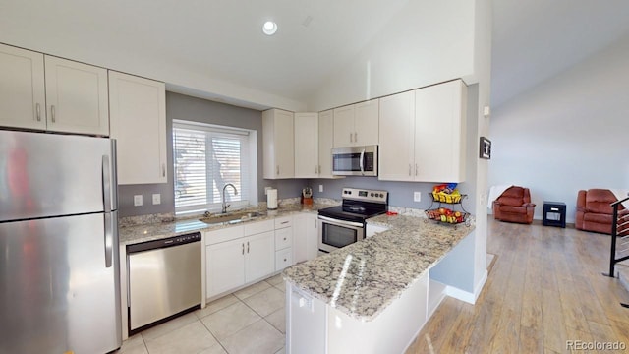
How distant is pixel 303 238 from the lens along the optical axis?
343 centimetres

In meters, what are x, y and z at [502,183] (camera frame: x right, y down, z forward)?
(5.59, 0.19, 6.95)

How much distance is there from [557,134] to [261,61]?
24.9 ft

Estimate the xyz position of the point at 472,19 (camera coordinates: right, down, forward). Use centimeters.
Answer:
(148, -148, 219)

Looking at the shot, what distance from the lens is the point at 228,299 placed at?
2674 mm

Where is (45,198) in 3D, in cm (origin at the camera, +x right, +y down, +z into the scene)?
(-180, 14, 157)

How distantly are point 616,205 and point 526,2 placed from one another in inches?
115

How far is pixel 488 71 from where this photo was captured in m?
2.89

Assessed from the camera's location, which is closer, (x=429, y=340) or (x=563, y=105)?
(x=429, y=340)

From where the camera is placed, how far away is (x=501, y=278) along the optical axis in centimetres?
314

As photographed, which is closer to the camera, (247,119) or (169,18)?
(169,18)

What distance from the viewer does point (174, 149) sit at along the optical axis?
2.89 m

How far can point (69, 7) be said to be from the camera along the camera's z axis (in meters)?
1.82

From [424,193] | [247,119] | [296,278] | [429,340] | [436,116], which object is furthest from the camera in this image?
[247,119]

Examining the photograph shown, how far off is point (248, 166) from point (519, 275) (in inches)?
165

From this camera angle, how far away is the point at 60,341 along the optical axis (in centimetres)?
165

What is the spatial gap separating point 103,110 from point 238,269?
2.07 metres

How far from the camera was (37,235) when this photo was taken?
5.06 ft

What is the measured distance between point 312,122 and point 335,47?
1.09 m

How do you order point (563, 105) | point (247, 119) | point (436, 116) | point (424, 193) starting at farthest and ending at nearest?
1. point (563, 105)
2. point (247, 119)
3. point (424, 193)
4. point (436, 116)

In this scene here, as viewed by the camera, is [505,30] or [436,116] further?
[505,30]

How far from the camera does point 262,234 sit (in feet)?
9.84

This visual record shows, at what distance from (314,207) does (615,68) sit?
7485 millimetres
